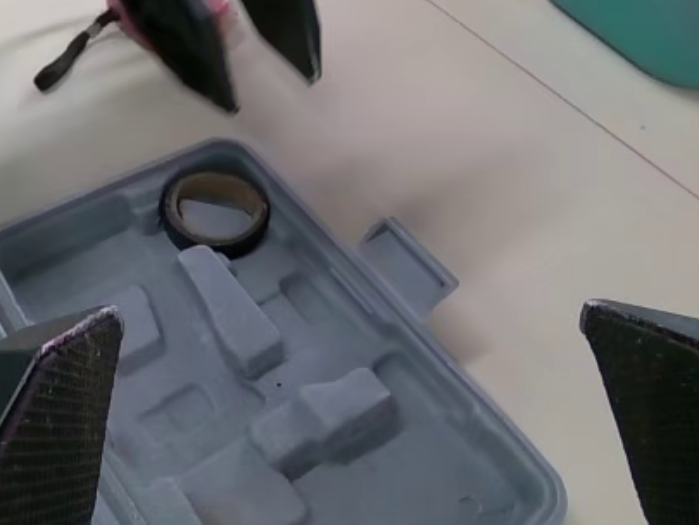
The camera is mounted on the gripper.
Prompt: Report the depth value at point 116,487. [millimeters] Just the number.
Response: 196

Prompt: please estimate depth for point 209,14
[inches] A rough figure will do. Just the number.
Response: 9

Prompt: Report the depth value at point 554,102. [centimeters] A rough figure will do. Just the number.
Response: 38

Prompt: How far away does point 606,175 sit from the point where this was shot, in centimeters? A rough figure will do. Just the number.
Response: 35

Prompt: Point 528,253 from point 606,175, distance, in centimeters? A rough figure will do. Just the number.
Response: 8

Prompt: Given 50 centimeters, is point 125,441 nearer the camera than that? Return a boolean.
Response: True

